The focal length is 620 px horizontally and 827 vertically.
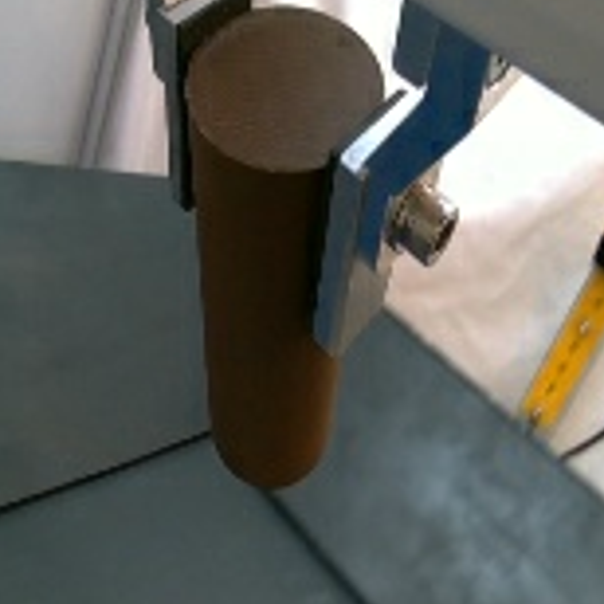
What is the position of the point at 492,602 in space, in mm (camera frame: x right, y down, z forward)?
(170, 202, 557)

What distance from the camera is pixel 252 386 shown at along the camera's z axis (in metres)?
0.151

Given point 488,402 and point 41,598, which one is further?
point 488,402

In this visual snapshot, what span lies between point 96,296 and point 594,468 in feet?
1.738

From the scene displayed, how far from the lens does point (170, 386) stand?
0.604 m

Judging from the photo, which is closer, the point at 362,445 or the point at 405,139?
the point at 405,139

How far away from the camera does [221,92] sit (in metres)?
0.124

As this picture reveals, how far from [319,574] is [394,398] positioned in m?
0.160

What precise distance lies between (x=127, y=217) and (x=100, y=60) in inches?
21.03

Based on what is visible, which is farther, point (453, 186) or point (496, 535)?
point (453, 186)

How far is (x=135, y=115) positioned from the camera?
102.4cm

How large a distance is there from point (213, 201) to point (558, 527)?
1.808 feet

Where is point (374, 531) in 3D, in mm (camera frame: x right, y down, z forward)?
(69, 166, 592)

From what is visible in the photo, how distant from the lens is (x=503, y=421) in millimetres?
632

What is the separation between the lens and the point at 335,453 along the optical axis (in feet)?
2.065

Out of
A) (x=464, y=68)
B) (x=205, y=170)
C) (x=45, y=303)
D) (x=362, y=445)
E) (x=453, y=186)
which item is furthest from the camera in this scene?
(x=453, y=186)

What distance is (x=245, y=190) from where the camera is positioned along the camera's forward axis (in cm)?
11.7

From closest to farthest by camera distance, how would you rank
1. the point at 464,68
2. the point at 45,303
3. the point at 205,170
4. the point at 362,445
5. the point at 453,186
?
the point at 464,68, the point at 205,170, the point at 45,303, the point at 362,445, the point at 453,186

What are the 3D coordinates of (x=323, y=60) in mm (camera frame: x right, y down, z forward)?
(4, -37, 131)

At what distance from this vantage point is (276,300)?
0.132 m

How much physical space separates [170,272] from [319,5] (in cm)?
37.8

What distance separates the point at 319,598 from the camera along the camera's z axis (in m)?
0.553

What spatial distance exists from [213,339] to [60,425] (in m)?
0.393
